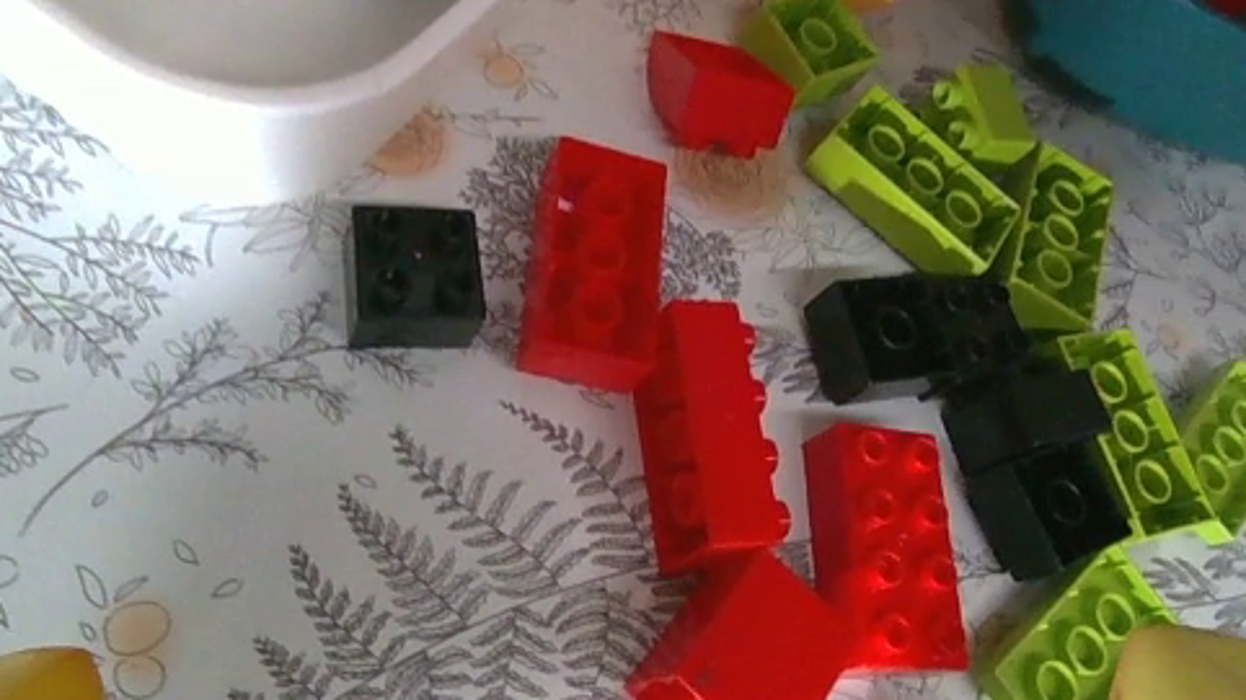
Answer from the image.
- Tell me the width of the black square lego at <414, 257> in the real world. [m] Round it.
- It's about 0.03 m across.
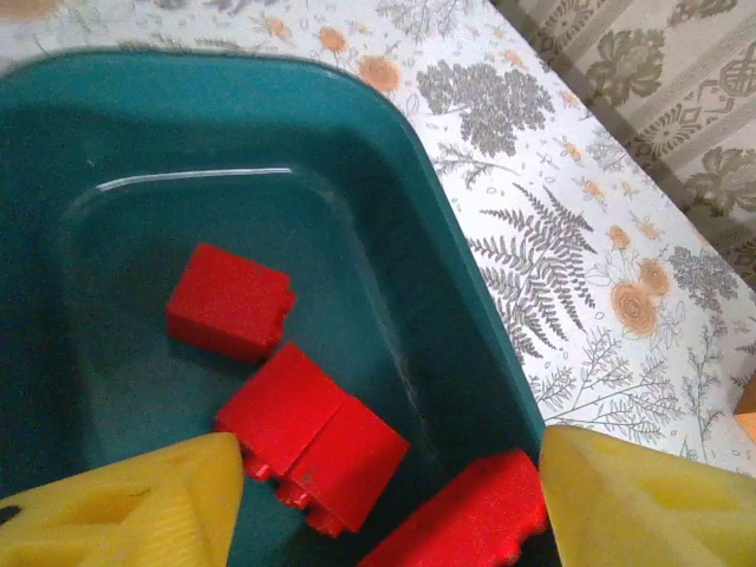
- Tell me the width of the small red lego at <229, 306> in the real world. [m] Round it.
- It's about 0.04 m across.
